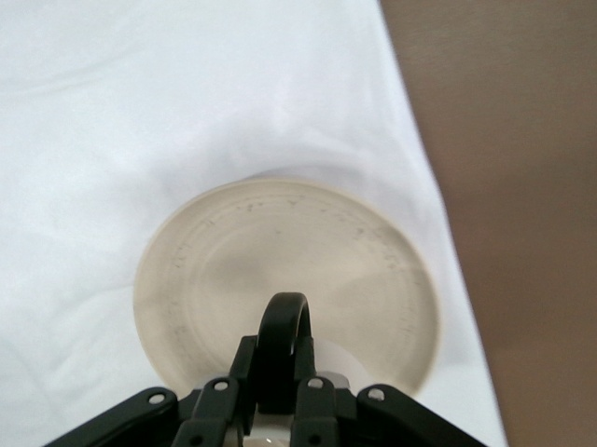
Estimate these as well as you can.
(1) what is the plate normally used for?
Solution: serving food
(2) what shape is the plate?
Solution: round
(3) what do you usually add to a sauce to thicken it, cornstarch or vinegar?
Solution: cornstarch
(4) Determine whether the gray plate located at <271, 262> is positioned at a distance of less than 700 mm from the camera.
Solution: Yes
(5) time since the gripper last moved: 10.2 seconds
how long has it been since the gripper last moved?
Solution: 10.2 seconds
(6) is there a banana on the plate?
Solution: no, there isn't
